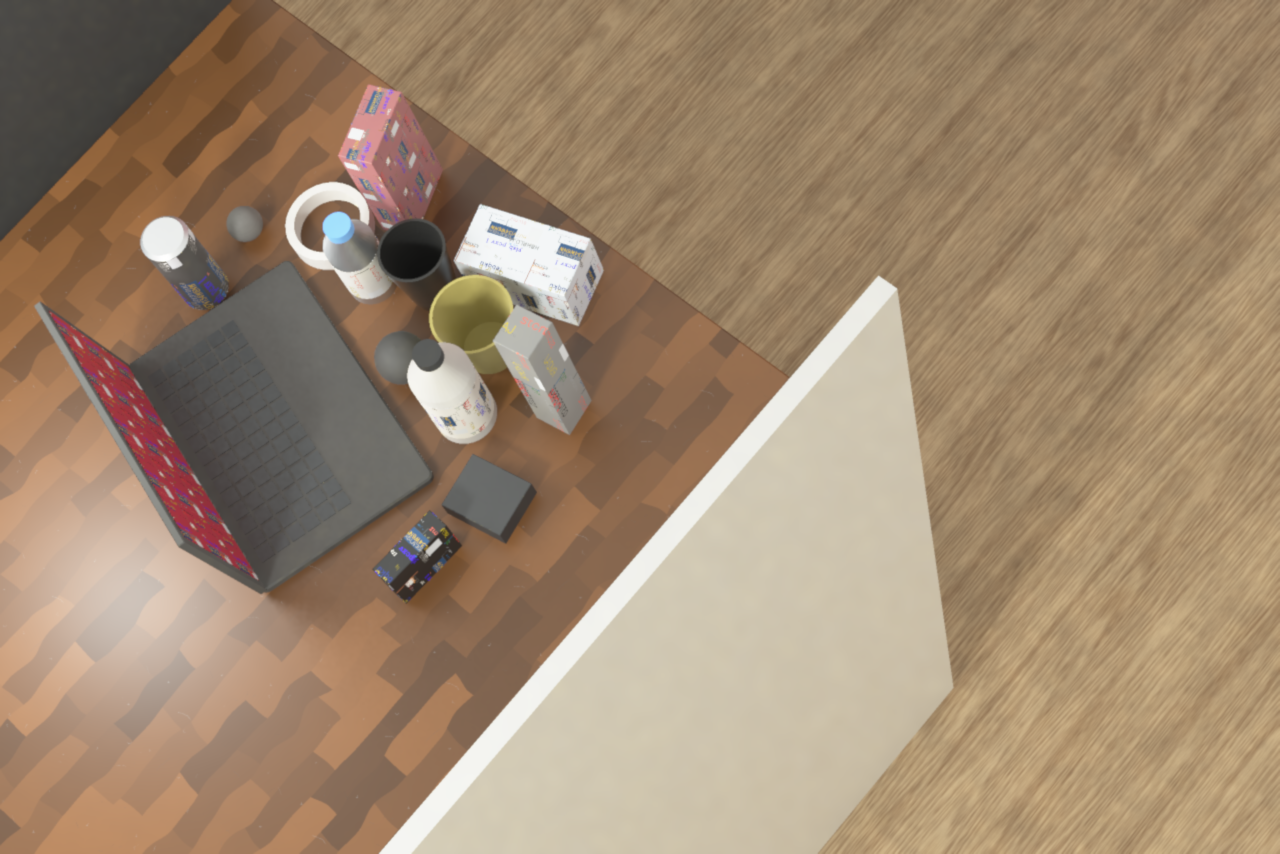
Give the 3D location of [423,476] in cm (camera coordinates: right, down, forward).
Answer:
(-22.6, 5.2, 230.3)

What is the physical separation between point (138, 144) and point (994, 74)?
56.87 inches

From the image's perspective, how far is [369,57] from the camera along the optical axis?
3.61m

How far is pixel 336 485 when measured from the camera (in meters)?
2.31

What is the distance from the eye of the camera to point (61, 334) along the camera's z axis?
7.283ft

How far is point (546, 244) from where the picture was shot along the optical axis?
2.30m

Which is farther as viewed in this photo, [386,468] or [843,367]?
[386,468]

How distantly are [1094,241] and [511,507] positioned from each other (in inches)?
53.26

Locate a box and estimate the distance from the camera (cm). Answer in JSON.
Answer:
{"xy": [417, 557], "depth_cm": 221.5}

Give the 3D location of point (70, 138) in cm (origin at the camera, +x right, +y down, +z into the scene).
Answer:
(-66.6, -33.7, 257.8)

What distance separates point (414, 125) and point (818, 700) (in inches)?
30.91

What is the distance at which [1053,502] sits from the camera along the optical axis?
314.6cm

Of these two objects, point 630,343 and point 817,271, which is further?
point 817,271

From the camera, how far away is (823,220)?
336.7 cm

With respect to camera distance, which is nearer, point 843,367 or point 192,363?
point 843,367

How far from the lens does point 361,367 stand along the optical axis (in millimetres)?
2363

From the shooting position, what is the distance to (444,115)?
354.7 cm

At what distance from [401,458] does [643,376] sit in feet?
0.88
